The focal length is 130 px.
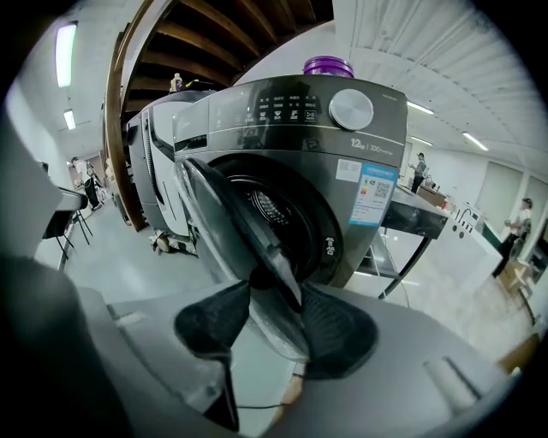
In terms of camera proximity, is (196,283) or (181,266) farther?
(181,266)

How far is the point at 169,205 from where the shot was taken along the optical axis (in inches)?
24.58

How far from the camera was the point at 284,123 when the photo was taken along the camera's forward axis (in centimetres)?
18.4

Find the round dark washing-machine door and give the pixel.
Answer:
(222, 217)

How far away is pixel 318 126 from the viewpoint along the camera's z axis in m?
0.171

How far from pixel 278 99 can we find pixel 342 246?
0.995 ft

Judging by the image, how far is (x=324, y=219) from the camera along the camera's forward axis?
24.6 centimetres

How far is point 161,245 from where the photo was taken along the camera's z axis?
85.2 cm

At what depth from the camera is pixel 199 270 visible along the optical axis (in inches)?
31.17

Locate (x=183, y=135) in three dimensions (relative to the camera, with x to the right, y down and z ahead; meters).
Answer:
(-0.258, -0.235, 0.279)

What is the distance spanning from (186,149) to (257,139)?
0.240m

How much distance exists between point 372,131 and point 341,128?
0.163 ft

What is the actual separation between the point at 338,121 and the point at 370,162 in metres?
0.079

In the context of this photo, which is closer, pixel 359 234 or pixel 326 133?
pixel 326 133

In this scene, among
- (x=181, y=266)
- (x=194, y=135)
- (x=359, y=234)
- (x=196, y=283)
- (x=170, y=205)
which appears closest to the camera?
(x=359, y=234)

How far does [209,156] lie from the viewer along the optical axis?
268 mm

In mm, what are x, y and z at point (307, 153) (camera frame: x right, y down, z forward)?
(52, -108, 195)

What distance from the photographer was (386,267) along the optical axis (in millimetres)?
751
